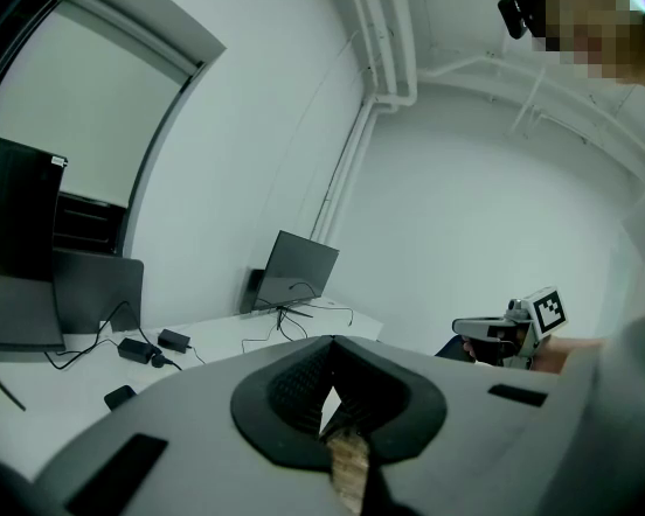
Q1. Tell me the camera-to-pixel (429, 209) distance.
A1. 1.38 meters

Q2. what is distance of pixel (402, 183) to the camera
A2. 1.49 meters

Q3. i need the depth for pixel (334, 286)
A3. 1.68 meters

